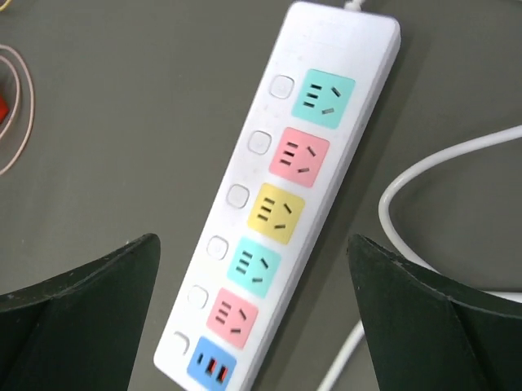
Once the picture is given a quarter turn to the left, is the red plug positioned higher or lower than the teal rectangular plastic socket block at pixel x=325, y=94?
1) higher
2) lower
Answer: 2
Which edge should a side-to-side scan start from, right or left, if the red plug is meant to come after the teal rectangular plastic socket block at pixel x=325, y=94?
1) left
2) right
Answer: 2
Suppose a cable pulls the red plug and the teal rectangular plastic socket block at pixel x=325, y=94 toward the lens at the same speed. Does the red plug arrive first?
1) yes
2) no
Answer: 2
